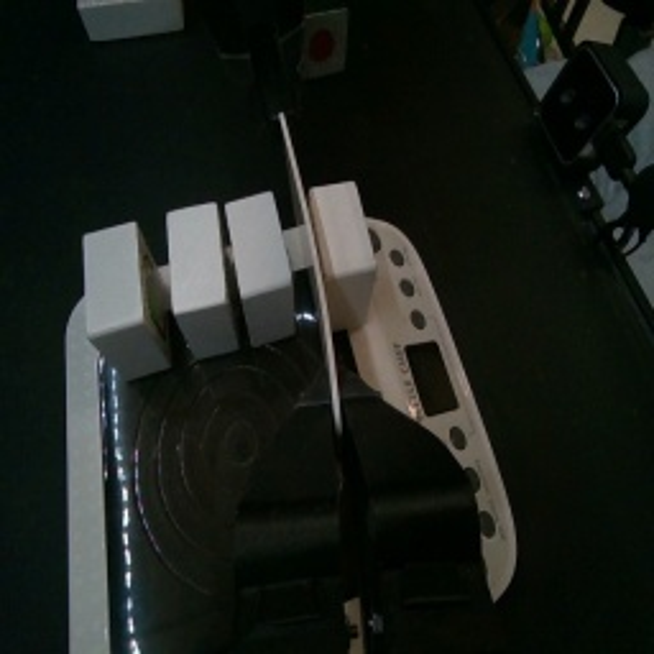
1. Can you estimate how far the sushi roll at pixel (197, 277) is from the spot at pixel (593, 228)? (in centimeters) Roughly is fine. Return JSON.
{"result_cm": 26}
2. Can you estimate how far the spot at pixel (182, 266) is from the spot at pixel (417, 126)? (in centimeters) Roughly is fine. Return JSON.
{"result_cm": 19}
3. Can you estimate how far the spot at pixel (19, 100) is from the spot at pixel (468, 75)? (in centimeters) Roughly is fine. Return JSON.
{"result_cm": 33}
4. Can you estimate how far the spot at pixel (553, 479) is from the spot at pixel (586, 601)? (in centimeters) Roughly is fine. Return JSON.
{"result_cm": 4}
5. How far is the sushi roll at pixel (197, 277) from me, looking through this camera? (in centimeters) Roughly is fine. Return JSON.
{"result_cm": 17}
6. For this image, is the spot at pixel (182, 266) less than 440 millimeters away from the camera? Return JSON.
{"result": true}
